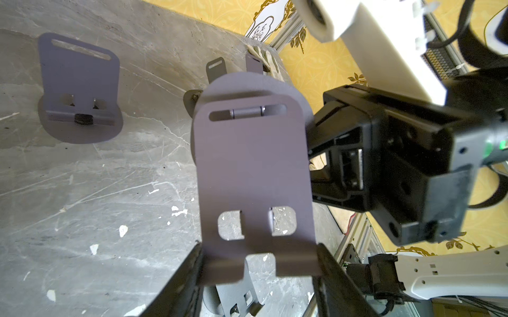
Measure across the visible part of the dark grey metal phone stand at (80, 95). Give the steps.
True span ≈ 12.2 cm
Endpoints: (80, 41), (80, 143)
Apparent span = 143 - 41 = 102 px
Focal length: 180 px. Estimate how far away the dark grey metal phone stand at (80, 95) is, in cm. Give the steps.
Distance = focal length × true span / apparent span = 180 × 12.2 / 102 = 21.5 cm
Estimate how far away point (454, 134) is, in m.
0.072
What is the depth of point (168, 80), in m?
0.352
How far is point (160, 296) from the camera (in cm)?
6.3
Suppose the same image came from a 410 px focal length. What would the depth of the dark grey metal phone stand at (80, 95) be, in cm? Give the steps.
Distance = focal length × true span / apparent span = 410 × 12.2 / 102 = 49.0 cm
